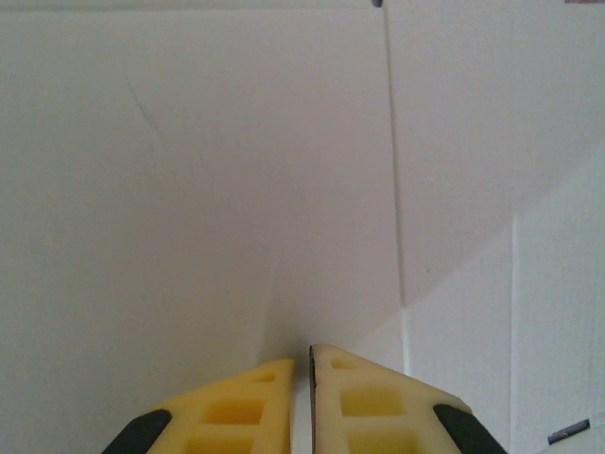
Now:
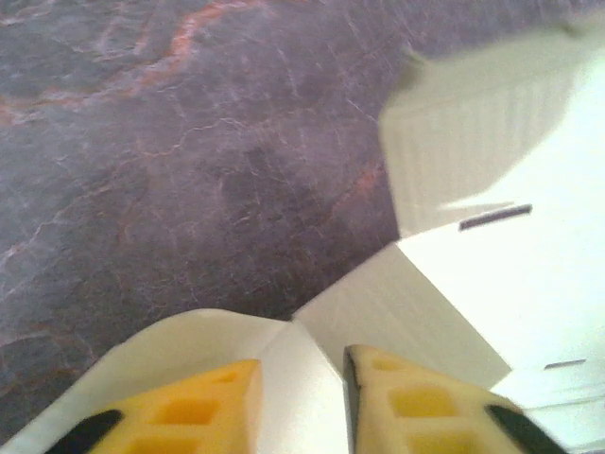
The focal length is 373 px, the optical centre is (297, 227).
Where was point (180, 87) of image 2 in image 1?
out of view
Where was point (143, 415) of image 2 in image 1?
on the gripper
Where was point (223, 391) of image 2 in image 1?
on the gripper
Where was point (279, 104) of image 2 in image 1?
out of view
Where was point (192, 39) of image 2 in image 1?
out of view
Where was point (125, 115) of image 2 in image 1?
out of view
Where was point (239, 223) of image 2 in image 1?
out of view
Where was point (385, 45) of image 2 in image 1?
out of view
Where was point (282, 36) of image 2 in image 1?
out of view
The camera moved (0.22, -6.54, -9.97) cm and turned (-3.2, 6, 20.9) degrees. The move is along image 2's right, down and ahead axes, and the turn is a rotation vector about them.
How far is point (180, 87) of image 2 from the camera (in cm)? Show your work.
Same point in image 1: out of view, so can't triangulate
Depth by eye: about 15.9 cm
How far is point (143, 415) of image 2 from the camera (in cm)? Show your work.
Same point in image 1: it moves with the camera, so can't triangulate
Depth by eye: about 6.4 cm
